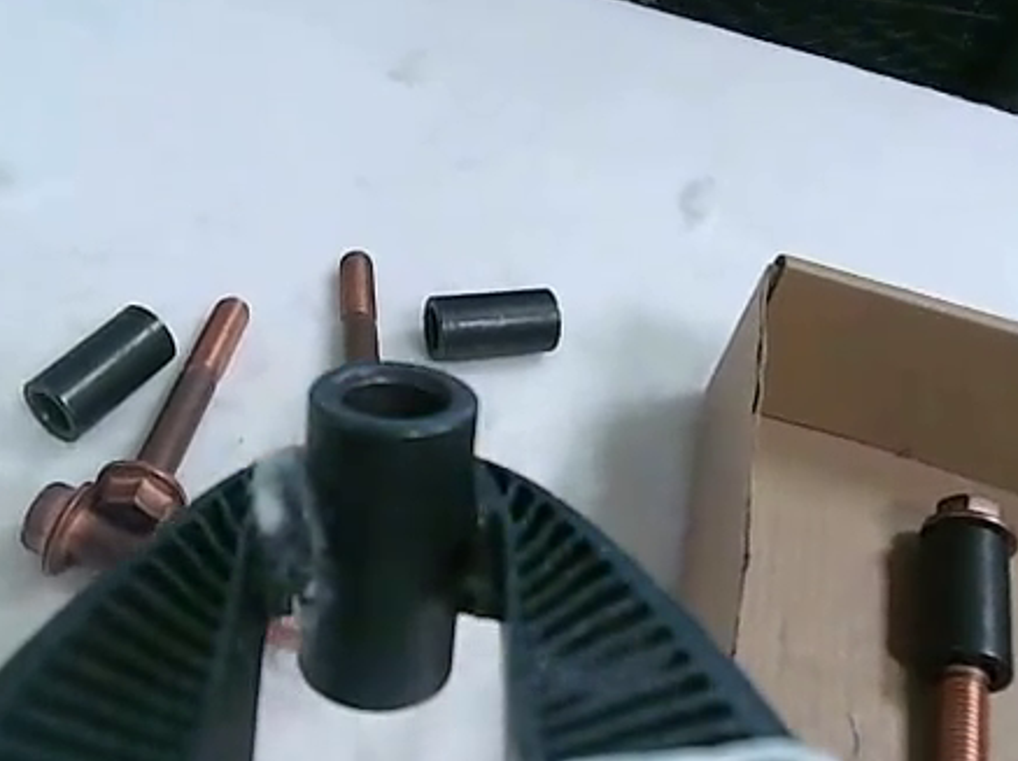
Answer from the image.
Please work out how wide the upright sleeve is. Answer: I'd put it at 1.9 cm.
In this picture, how far from the camera is the upright sleeve? Answer: About 11.8 cm from the camera.
If you measured the upright sleeve with a tape, what would you get along its longest side? Answer: About 4.1 cm, I think.
